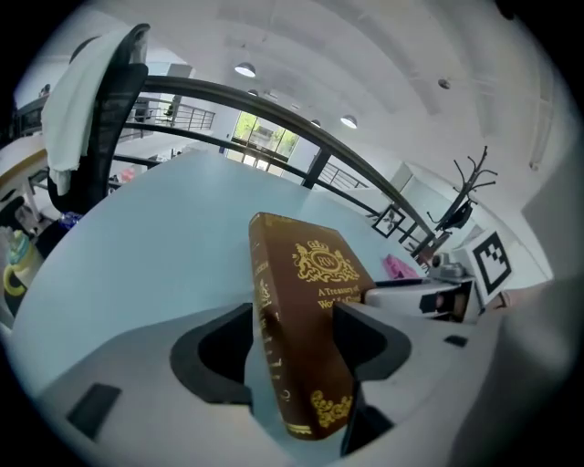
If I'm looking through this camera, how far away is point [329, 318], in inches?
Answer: 4.1 inches
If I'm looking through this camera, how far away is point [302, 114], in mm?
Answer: 4877 millimeters
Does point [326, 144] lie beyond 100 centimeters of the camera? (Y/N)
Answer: N
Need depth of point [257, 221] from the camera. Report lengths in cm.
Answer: 14.3 centimeters
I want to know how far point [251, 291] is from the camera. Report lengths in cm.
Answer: 15.5 centimeters
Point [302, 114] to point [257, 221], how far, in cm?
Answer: 706.4 centimeters
